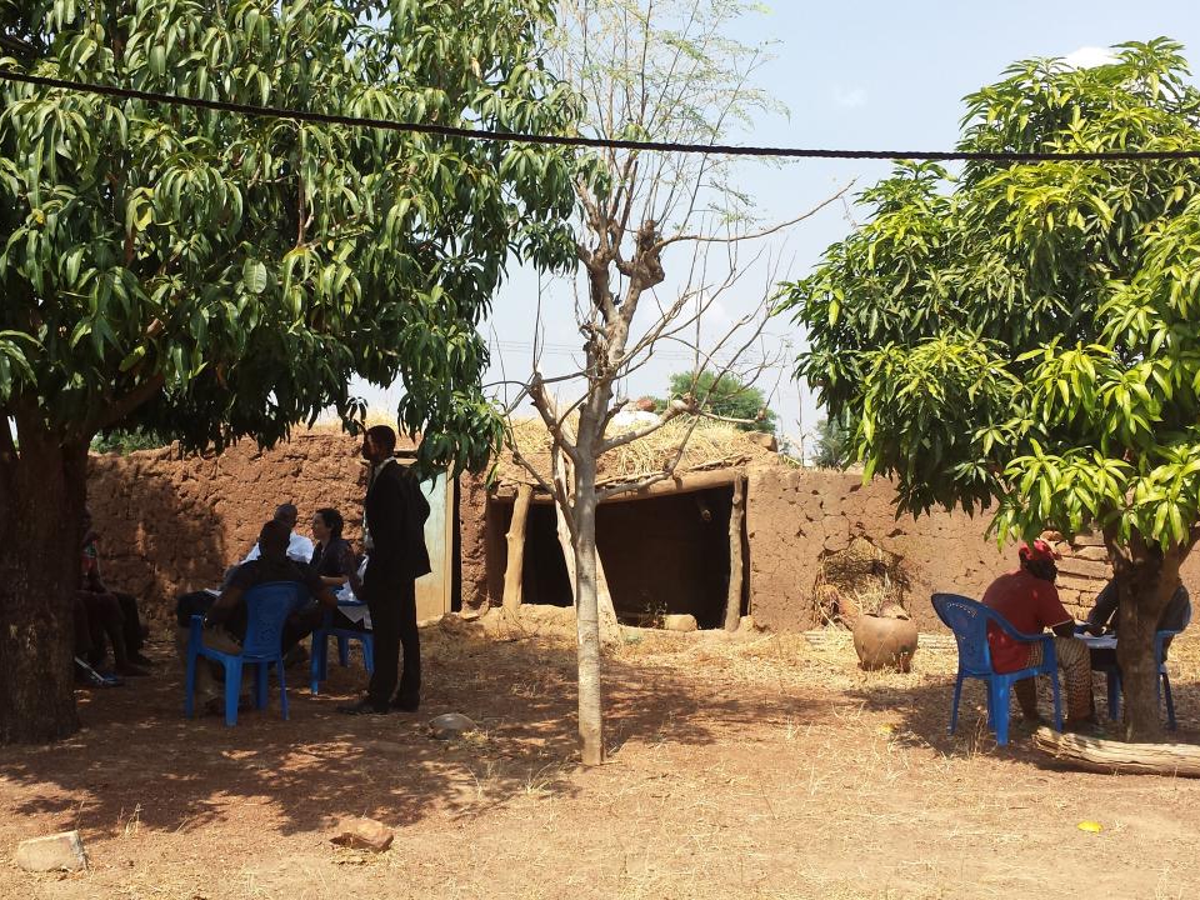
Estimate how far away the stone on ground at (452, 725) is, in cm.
723.0
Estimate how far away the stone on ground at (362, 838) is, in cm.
517.6
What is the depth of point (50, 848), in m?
4.86
